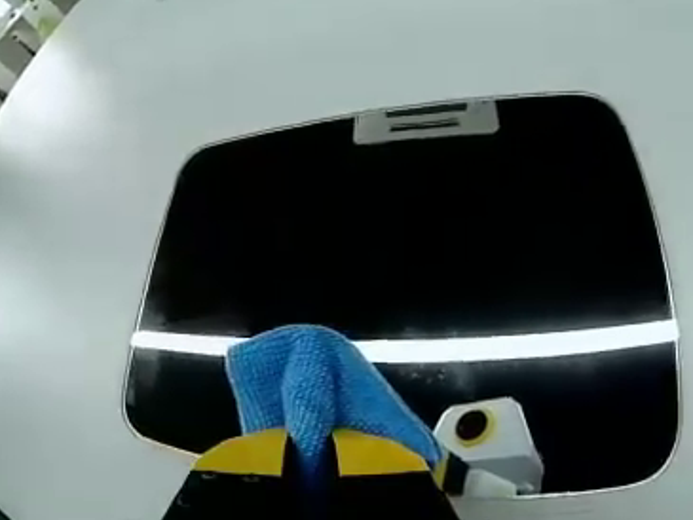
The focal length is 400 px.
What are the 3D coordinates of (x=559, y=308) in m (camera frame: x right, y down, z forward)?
(0.076, 0.017, 0.126)

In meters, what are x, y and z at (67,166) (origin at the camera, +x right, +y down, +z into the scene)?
(-0.245, -0.085, 0.286)

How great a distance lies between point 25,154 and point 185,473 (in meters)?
0.438

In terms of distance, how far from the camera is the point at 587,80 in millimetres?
162

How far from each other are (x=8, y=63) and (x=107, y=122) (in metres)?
3.987

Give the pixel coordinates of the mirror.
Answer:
[418, 266]

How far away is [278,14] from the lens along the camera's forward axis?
0.877 feet

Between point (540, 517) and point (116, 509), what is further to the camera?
point (116, 509)

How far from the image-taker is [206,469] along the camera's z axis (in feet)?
0.257

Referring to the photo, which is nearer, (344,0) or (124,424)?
(124,424)

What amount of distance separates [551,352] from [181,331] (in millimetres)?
154

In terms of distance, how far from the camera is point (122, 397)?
0.169 metres

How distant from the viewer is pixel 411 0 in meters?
0.225

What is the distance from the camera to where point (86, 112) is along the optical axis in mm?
318

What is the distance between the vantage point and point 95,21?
487mm

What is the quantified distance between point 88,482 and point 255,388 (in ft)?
0.457

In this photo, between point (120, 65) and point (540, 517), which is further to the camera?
point (120, 65)

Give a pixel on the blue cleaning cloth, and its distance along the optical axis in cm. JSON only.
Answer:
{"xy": [310, 382], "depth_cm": 10.9}

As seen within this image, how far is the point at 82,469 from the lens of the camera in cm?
16.0
